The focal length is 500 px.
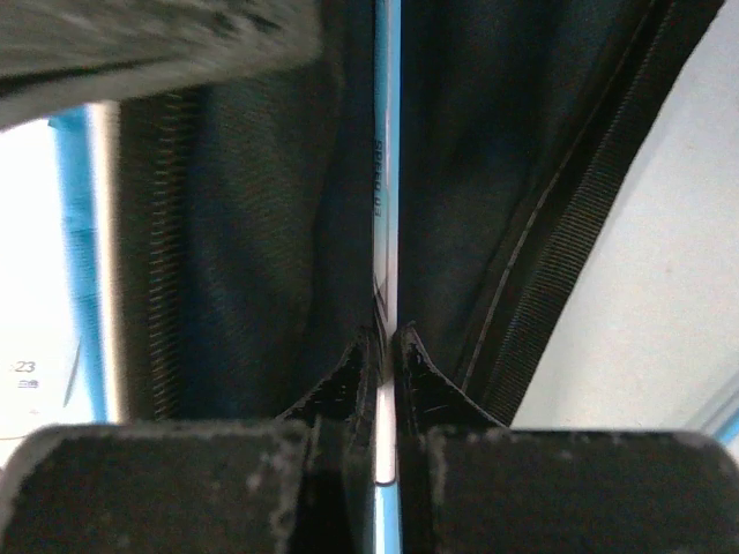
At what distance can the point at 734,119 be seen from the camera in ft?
0.742

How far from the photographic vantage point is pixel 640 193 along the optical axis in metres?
0.237

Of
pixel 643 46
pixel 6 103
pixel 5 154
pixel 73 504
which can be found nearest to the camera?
pixel 73 504

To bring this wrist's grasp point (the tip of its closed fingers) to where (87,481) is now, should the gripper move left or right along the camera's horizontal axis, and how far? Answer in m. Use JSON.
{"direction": "left", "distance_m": 0.023}

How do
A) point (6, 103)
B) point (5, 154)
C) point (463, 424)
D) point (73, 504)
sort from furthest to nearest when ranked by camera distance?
point (5, 154) > point (463, 424) > point (6, 103) > point (73, 504)

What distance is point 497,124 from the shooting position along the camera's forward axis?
0.242 meters

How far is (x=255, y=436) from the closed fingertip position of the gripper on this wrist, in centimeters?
11.6

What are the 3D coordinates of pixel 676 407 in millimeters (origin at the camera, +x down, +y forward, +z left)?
(62, 226, -144)

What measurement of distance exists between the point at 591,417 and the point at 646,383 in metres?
0.030

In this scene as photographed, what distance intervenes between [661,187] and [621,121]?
3.8cm

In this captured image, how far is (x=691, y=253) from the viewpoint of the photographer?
0.228 m

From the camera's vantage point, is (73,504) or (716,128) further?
(716,128)

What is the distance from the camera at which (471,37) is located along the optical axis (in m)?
0.232

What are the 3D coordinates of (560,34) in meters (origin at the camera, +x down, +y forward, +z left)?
(-0.117, 0.235, -0.092)

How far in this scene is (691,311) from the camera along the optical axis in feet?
0.744

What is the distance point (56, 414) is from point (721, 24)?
1.409 feet

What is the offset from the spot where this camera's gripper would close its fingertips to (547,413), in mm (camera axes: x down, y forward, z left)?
(50, 95, -84)

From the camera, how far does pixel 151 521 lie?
0.101 feet

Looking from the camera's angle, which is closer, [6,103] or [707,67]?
[6,103]

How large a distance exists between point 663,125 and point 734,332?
0.104 m

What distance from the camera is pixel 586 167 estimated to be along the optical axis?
0.234 metres

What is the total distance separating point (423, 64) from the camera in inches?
9.06

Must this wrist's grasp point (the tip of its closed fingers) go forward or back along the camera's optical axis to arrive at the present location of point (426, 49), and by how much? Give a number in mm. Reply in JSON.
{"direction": "forward", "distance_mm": 80}

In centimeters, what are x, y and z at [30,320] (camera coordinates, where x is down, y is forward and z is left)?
(2.5, 29.2, 19.6)

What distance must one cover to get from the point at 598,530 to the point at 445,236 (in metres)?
0.220
